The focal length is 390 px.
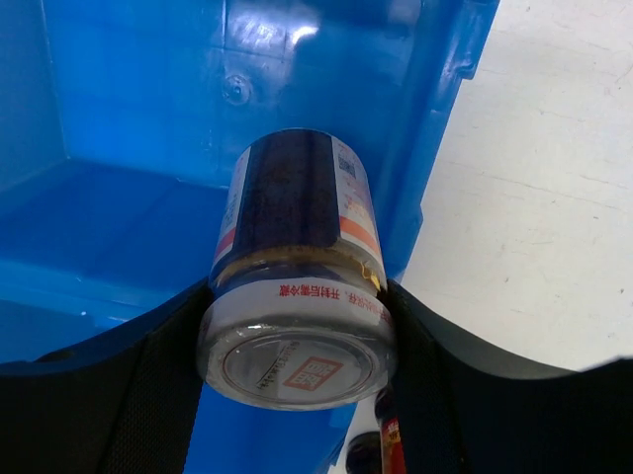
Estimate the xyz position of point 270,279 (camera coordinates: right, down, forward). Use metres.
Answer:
(-0.013, 0.010, 0.105)

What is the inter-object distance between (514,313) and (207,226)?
0.24 metres

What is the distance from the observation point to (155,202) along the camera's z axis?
22.6cm

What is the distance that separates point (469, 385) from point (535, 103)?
0.685 ft

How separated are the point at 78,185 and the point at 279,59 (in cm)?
13.9

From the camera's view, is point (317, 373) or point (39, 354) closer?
point (317, 373)

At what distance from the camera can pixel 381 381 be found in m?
0.12

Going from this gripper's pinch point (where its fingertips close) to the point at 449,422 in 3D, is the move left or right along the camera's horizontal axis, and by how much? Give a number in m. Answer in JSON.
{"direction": "right", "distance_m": 0.032}

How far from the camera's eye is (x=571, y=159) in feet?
0.76

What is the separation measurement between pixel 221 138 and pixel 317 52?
0.08m

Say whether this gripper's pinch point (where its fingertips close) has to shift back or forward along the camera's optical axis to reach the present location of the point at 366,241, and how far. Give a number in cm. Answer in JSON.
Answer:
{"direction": "back", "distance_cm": 2.0}

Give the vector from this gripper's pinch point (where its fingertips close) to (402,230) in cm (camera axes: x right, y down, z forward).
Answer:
(5.2, -2.3, 5.7)

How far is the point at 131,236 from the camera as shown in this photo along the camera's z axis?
193 mm

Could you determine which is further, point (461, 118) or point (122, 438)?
point (461, 118)

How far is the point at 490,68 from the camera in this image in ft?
0.69

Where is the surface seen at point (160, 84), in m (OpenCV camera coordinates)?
(-0.092, -0.094, 0.227)

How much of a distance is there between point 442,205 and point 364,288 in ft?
0.53

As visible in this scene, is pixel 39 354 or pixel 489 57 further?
pixel 39 354

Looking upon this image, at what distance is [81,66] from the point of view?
226 millimetres

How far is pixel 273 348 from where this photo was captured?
104 millimetres

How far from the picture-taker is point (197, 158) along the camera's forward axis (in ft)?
0.81

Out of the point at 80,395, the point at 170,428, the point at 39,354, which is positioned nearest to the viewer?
the point at 80,395

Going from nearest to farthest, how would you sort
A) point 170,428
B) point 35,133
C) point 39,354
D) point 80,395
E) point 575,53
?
point 80,395 → point 170,428 → point 575,53 → point 35,133 → point 39,354

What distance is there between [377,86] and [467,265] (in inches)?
5.52

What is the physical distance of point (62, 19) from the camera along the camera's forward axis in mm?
213

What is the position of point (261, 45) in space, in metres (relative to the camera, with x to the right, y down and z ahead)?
(-0.030, -0.109, 0.212)

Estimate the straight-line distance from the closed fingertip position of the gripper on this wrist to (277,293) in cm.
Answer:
4.8
